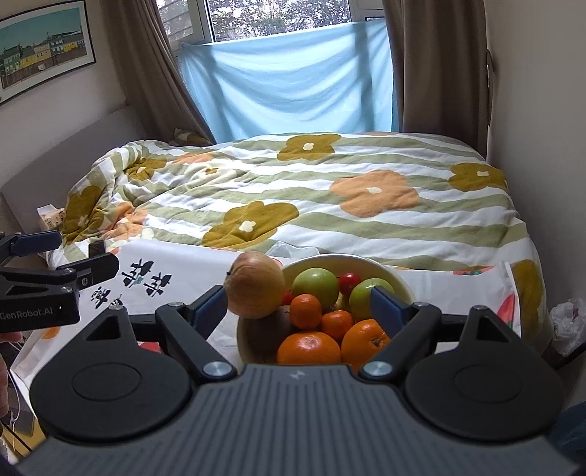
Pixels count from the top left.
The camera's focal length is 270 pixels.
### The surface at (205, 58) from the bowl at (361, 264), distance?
1.71 meters.

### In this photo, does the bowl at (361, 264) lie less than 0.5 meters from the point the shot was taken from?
Yes.

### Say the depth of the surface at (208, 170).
1.19 meters.

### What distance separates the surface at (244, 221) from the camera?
0.85 meters.

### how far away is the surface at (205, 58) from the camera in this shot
1.45 meters.

